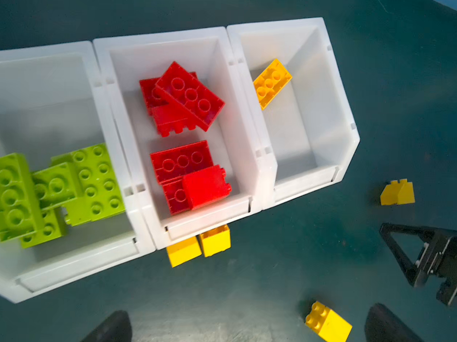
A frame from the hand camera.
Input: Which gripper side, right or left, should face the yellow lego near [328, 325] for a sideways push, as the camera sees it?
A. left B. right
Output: B
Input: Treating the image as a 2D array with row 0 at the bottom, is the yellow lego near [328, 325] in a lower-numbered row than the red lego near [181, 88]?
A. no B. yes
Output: B
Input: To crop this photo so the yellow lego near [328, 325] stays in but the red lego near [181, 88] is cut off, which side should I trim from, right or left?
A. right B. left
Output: B
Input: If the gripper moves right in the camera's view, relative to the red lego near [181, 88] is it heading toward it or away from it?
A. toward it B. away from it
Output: B
